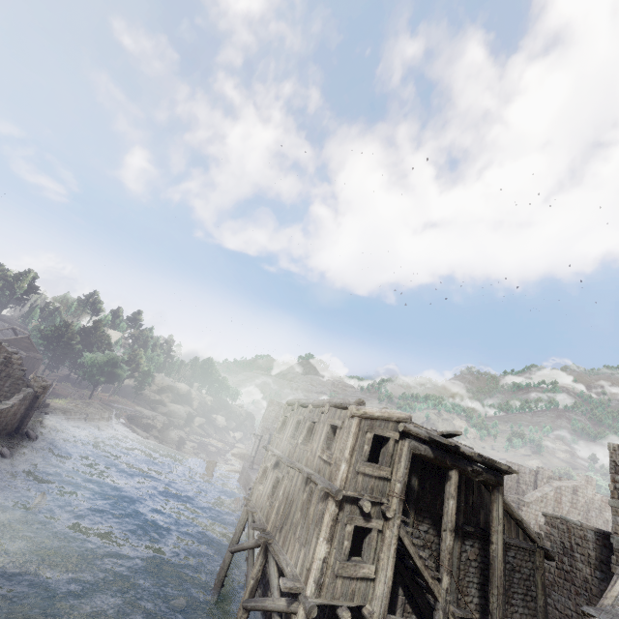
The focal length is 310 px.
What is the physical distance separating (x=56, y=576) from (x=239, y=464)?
152 ft

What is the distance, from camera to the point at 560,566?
1888 cm

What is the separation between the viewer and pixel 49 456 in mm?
27906

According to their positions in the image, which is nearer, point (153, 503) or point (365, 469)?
point (365, 469)

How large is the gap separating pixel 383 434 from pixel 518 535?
32.2 feet

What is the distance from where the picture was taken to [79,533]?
59.1 feet

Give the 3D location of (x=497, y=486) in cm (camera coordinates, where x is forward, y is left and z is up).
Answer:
(1203, -731, -690)

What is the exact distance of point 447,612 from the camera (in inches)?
389

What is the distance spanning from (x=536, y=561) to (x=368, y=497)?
34.9ft

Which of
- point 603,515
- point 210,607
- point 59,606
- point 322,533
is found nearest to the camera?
point 322,533

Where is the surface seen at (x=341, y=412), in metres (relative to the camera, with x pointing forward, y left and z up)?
(11.84, -1.24, -3.94)

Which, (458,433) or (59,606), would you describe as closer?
(458,433)

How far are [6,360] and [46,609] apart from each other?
2388cm

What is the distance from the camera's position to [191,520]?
2512 cm

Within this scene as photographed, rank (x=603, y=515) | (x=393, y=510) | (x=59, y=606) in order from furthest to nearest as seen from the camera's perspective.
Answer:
(x=603, y=515) > (x=59, y=606) > (x=393, y=510)

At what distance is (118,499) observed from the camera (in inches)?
979

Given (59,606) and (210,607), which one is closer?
(59,606)

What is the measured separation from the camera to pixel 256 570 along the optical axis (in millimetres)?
12430

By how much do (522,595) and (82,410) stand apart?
5870 centimetres

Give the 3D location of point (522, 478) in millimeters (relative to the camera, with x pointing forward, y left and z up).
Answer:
(43562, -30017, -23755)

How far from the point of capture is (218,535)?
77.7 feet

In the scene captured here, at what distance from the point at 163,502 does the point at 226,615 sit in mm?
15565

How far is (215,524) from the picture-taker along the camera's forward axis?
25500 mm
